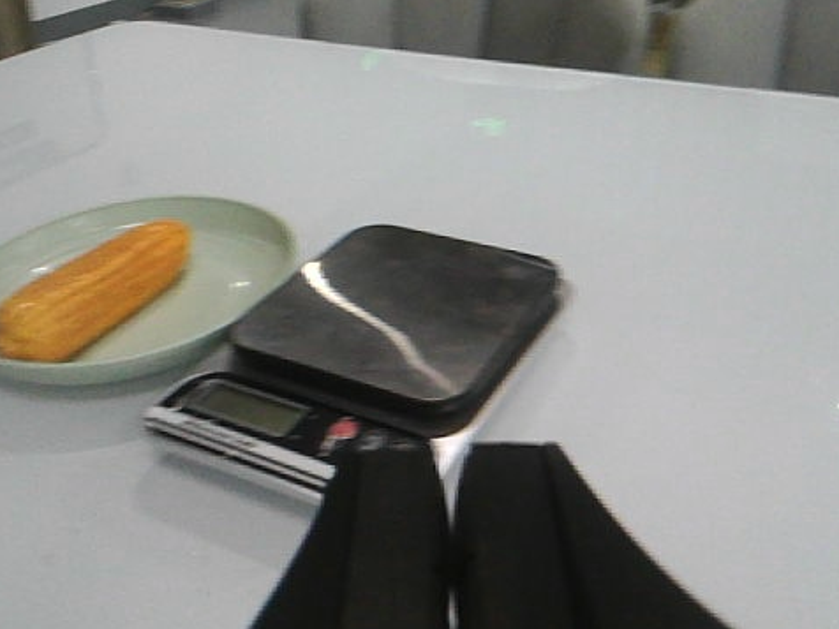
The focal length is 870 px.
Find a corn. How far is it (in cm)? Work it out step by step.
Position in the image: (60, 312)
Edge pixels: (72, 260), (115, 324)
Apparent size = sqrt((115 - 72)**2 + (324 - 260)**2) = 77 px
Real size ~ 4.3 cm
Depth = focal length * real size / apparent size = 870 * 4.3 / 77 = 48.6 cm
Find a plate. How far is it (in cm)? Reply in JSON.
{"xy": [242, 256], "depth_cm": 56.1}
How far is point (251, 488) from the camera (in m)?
0.39
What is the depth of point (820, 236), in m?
0.57
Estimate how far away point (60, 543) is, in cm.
37.0
